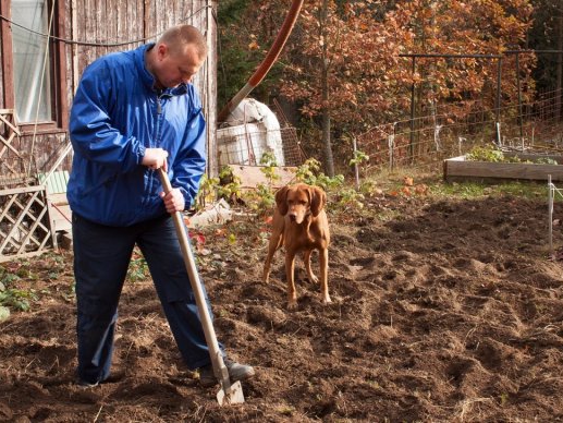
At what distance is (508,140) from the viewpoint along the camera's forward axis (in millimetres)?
18741

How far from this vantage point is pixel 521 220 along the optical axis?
1072 cm

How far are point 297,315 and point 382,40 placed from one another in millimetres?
10480

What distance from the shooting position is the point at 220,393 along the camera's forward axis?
15.1 feet

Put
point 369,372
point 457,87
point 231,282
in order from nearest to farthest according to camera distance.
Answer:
1. point 369,372
2. point 231,282
3. point 457,87

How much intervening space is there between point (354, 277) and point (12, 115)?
13.1ft

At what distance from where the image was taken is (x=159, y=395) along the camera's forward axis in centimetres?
484

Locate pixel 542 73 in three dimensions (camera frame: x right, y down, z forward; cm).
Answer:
(790, -416, 2641)

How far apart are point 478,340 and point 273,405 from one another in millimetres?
1857

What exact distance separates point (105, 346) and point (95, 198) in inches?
36.1

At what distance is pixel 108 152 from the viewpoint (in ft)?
13.7

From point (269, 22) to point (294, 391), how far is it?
1693cm

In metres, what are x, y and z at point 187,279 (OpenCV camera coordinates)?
(-0.50, 0.36, 4.67)

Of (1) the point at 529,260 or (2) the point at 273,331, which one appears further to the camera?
(1) the point at 529,260

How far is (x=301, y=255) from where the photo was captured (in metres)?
8.69

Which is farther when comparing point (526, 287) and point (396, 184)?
point (396, 184)

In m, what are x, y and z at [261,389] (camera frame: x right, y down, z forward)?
(-0.11, 0.99, 4.88)

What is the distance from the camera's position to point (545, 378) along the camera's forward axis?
504 cm

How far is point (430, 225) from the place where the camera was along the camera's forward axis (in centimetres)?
1059

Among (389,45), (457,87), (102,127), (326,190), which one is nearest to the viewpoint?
(102,127)

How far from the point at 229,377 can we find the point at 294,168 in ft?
26.5

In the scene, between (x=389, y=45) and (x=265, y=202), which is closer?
(x=265, y=202)

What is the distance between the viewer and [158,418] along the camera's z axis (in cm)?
443
